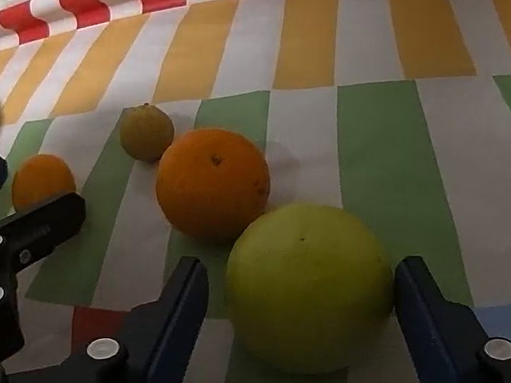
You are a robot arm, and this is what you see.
**Which one's nearer, the large yellow-green fruit or the large orange?
1) the large orange
2) the large yellow-green fruit**
2

**How far would I have to move to get from the large yellow-green fruit at (309,287) to the large orange at (213,184) in a straight line?
1) 2 in
2) 5 in**
1

